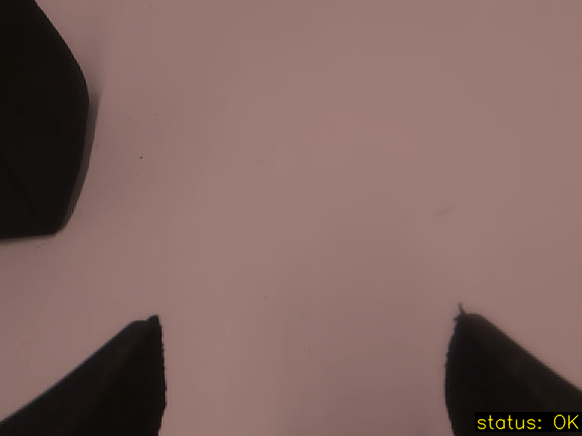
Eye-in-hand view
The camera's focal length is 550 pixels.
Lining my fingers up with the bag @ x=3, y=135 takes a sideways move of 181 millimeters left.
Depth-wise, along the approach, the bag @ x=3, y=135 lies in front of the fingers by 241 millimeters.
